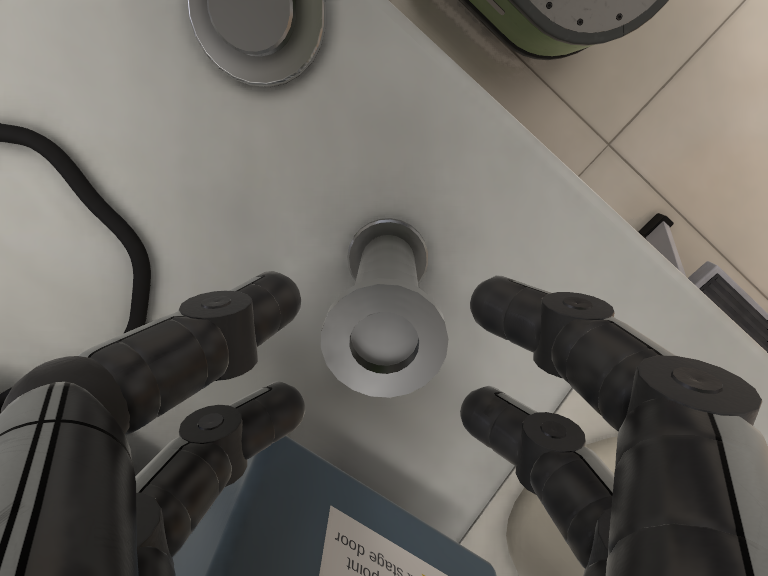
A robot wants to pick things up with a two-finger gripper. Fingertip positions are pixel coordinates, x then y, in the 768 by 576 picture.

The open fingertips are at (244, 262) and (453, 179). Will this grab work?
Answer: No

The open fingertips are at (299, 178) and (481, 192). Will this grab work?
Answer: No

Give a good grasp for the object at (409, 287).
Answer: [[302, 299], [467, 307]]

